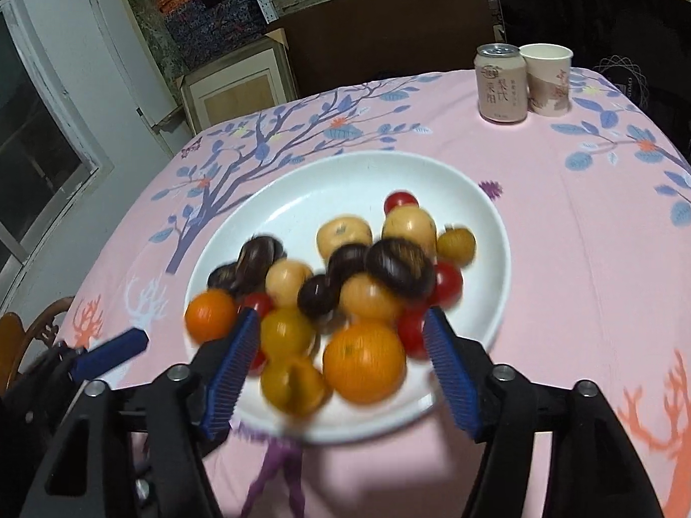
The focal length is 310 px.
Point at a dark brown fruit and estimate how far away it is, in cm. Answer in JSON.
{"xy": [398, 263], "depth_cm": 16.3}
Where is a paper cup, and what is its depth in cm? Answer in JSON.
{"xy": [546, 61], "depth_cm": 25.6}
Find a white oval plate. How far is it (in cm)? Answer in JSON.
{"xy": [351, 184], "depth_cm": 30.3}
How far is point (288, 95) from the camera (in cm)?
120.8
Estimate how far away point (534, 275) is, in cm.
19.4
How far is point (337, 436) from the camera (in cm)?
13.3
